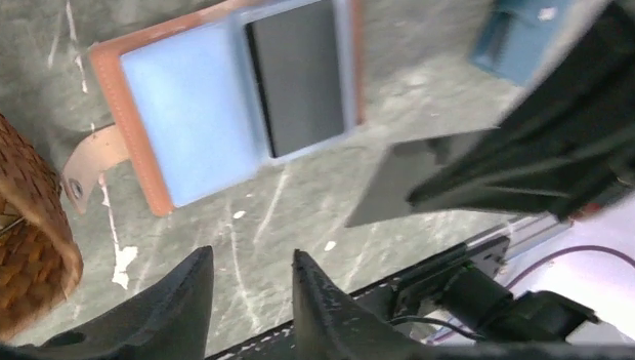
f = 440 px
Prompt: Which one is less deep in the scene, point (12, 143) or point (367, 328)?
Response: point (367, 328)

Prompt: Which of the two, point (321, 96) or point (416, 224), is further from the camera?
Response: point (416, 224)

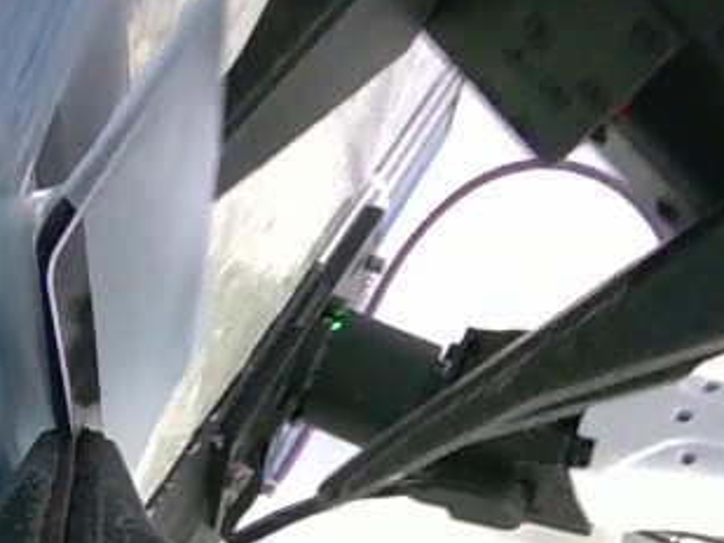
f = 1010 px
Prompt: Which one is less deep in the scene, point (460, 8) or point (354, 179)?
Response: point (460, 8)

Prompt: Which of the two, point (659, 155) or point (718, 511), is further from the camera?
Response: point (718, 511)

